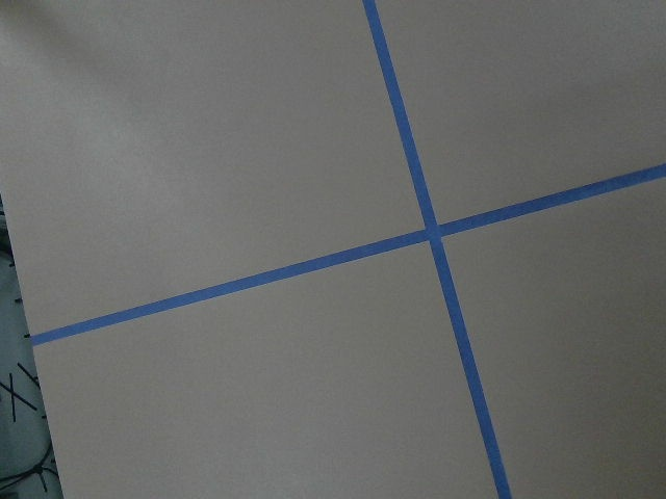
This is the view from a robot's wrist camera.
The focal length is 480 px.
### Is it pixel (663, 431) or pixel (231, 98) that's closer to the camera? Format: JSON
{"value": "pixel (663, 431)"}

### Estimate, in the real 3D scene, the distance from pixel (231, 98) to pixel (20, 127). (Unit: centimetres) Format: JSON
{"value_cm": 22.7}

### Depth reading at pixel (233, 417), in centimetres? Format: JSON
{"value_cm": 42.8}

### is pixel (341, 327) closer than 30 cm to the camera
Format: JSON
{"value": false}

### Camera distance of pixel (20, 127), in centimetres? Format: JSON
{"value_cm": 48.4}

